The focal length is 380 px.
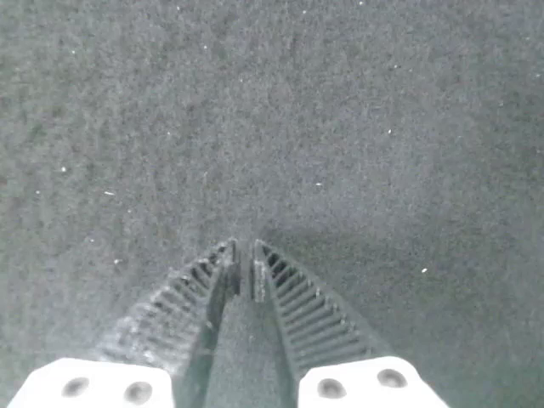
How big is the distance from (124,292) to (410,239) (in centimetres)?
9.8

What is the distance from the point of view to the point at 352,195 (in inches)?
5.20

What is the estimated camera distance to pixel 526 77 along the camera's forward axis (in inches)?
5.30

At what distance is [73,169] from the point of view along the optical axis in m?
0.133

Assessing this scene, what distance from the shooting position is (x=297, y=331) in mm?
94

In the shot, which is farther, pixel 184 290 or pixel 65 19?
pixel 65 19

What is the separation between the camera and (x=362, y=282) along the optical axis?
13.0cm

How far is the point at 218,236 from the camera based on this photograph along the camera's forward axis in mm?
131

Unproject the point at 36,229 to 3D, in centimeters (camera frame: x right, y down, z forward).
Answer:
(-7.8, 1.0, 13.2)

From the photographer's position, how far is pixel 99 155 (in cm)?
13.3

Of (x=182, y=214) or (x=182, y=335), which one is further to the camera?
(x=182, y=214)

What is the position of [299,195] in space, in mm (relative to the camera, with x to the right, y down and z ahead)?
(11, -1, 132)

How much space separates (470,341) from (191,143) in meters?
0.115

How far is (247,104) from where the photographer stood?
13.4cm

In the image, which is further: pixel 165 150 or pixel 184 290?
pixel 165 150

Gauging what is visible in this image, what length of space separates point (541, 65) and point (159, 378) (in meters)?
0.155

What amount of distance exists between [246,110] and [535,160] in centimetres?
10.0
